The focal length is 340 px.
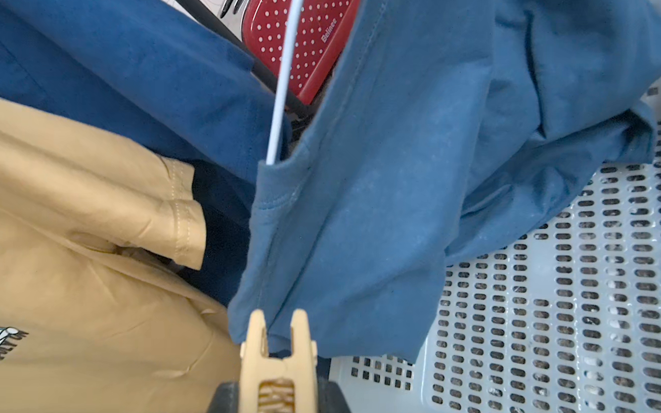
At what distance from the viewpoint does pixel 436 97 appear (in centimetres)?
18.8

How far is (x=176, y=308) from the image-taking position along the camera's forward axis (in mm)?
276

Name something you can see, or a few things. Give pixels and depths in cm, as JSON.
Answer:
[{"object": "medium-blue t-shirt", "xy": [400, 166], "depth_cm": 19.8}, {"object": "beige clothespin", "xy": [276, 375], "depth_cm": 8.8}]

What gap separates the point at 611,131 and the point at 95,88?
0.390m

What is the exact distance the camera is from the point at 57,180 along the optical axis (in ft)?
0.516

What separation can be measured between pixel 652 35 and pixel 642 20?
20mm

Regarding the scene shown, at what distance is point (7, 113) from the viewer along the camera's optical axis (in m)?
0.151

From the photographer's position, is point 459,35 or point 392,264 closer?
point 459,35

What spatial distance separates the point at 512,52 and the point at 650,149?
15.8 centimetres

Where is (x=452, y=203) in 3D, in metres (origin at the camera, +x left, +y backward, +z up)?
(-0.068, -0.212, 0.002)

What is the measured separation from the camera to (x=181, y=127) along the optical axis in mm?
179

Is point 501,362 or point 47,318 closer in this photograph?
point 47,318

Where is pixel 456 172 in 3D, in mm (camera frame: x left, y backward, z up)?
(-68, -203, 18)

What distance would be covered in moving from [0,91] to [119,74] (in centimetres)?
8.2

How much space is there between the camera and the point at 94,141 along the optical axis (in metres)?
0.182

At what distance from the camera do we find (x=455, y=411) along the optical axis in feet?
1.083

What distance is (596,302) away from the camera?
0.308 meters

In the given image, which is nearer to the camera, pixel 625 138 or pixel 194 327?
pixel 194 327
